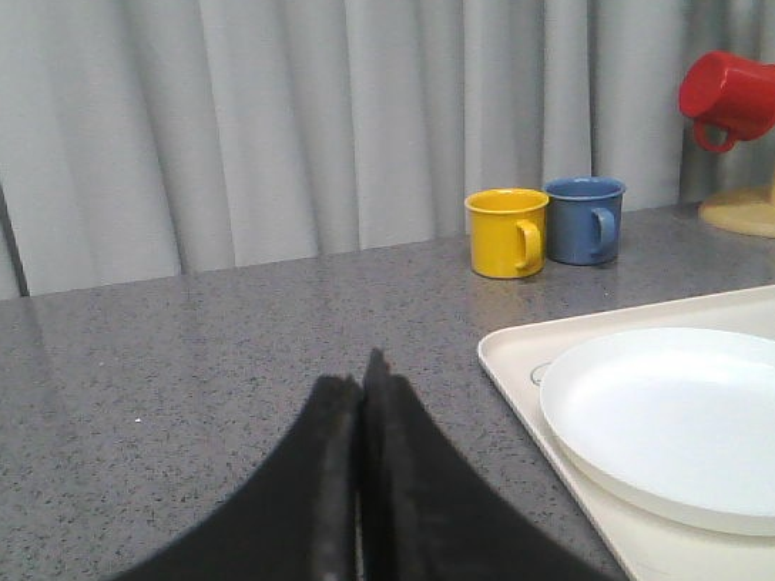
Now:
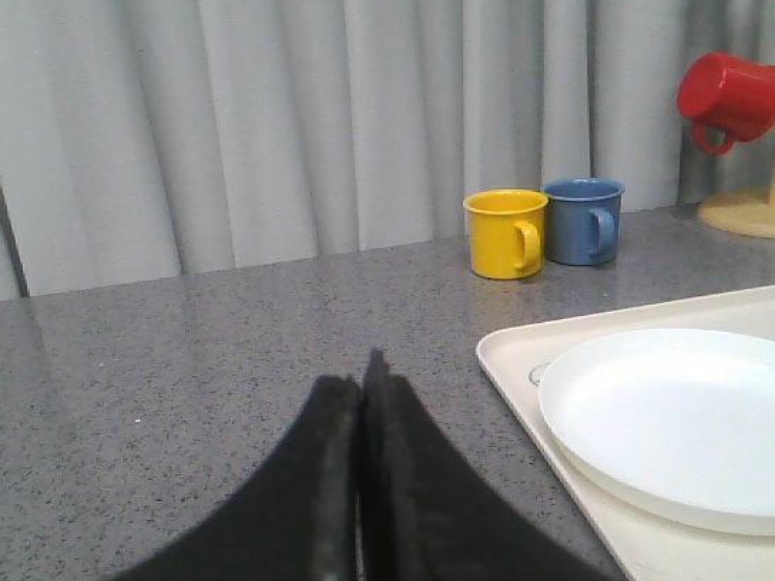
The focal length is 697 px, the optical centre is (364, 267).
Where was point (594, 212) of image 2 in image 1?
[596, 212]
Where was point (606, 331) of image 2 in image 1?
[607, 330]
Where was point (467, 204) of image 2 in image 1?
[468, 203]
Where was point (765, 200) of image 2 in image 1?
[767, 199]
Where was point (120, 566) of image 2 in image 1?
[120, 566]
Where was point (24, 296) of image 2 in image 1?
[24, 296]
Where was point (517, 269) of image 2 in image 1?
[518, 269]
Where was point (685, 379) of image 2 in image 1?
[687, 379]
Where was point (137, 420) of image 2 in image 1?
[137, 420]
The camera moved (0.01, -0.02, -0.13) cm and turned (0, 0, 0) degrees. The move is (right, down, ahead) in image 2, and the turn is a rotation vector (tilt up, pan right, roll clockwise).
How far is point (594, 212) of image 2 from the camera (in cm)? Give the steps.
In image 1: (596, 212)
Lens distortion: small
Without the rotation = (596, 212) rotated by (0, 0, 0) degrees = (596, 212)
Parallax in x = 596 − 594 = 2 px, too small to triangulate
Estimated depth ≈ 64.9 cm
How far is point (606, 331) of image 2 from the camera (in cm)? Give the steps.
In image 1: (607, 330)
Lens distortion: small
Without the rotation = (607, 330) rotated by (0, 0, 0) degrees = (607, 330)
Parallax in x = 607 − 606 = 1 px, too small to triangulate
Estimated depth ≈ 54.0 cm
